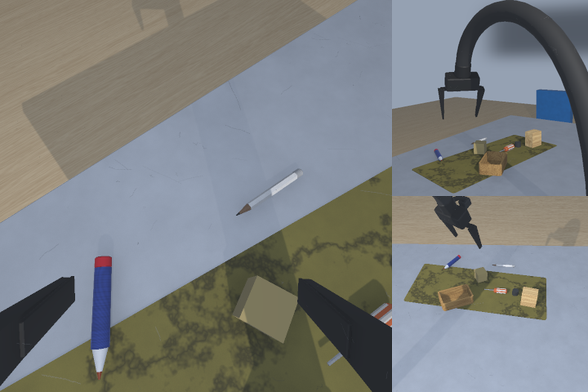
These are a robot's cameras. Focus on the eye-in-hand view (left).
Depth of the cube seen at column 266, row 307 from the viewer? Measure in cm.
Approx. 20.9 cm
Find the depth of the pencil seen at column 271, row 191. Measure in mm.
Approx. 280 mm
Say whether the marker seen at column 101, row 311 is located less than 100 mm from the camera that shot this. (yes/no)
No
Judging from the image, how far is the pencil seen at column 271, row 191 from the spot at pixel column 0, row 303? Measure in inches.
Approx. 11.6 in
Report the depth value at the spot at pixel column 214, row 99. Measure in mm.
Approx. 335 mm
